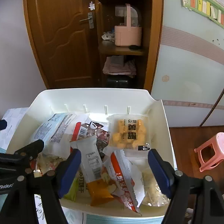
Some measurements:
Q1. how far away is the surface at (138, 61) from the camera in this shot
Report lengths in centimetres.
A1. About 80.0 cm.

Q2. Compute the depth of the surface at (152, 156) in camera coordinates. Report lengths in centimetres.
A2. About 9.9 cm.

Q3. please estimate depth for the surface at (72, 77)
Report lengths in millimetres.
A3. About 1375 mm.

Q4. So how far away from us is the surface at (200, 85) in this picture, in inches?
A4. About 25.5 in.

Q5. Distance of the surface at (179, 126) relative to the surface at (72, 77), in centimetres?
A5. About 140.4 cm.

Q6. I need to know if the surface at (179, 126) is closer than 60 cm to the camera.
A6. No.

